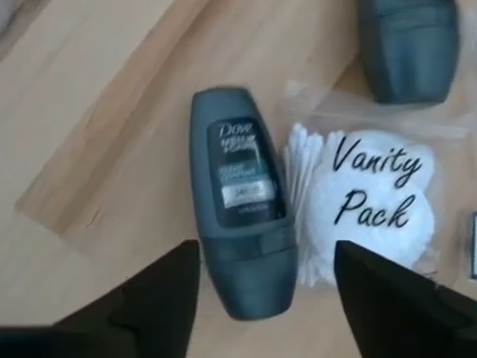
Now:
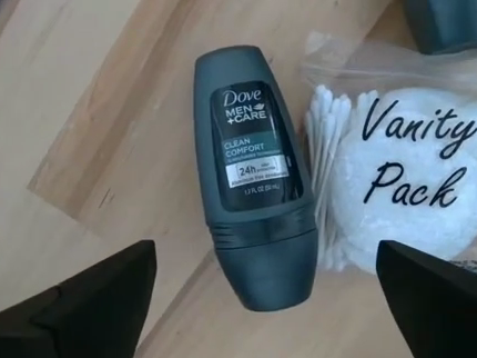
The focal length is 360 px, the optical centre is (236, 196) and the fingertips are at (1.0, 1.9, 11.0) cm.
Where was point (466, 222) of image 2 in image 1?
[416, 240]
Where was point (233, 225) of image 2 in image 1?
[227, 240]
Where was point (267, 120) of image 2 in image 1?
[257, 150]
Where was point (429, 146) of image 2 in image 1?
[386, 177]
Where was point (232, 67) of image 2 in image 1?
[226, 104]
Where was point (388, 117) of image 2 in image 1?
[354, 152]
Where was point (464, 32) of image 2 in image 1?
[409, 90]
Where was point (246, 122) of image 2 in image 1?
[240, 151]
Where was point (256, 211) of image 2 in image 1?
[247, 228]
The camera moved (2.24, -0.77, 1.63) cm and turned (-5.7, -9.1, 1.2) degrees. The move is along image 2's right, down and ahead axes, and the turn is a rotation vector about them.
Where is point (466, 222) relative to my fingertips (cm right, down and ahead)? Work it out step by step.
Match in image 1: (416, 240)
Lens distortion: small
With the camera's turn undone = (416, 240) rotated by (5.7, 9.1, -1.2) degrees = (493, 202)
Shift in x = 493 - 466 = 27 px
Pixels from centre = 493 - 236 = 257 px
Depth = (focal length · move right - pixels from centre · move ahead) / shift = (360 · 2.24 - 257 · 1.63) / 27 = (806.4 - 418.91) / 27 = 387.49 / 27 = 14.4 cm
Right of the camera = (x - centre x) · depth / focal length = (466 - 236) · 14.4 / 360 = 9.2 cm
Down from the camera = (y - centre y) · depth / focal length = (222 - 196) · 14.4 / 360 = 1.0 cm
Offset = (right, down, depth) - fingertips = (9.2, 1.0, 14.4) - (1.0, 1.9, 11.0) = (8.2, -0.9, 3.4) cm
Would the fingertips close on that exact spot? no
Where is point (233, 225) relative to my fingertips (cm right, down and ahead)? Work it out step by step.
Match in image 1: (227, 240)
Lens distortion: small
With the camera's turn undone = (227, 240) rotated by (5.7, 9.1, -1.2) degrees = (285, 204)
Shift in x = 285 - 233 = 52 px
Pixels from centre = 285 - 236 = 49 px
Depth = (focal length · move right - pixels from centre · move ahead) / shift = (360 · 2.24 - 49 · 1.63) / 52 = (806.4 - 79.87) / 52 = 726.53 / 52 = 14.0 cm
Right of the camera = (x - centre x) · depth / focal length = (233 - 236) · 14.0 / 360 = -0.1 cm
Down from the camera = (y - centre y) · depth / focal length = (225 - 196) · 14.0 / 360 = 1.1 cm
Offset = (right, down, depth) - fingertips = (-0.1, 1.1, 14.0) - (1.0, 1.9, 11.0) = (-1.1, -0.8, 3.0) cm
Would the fingertips close on that exact spot? no
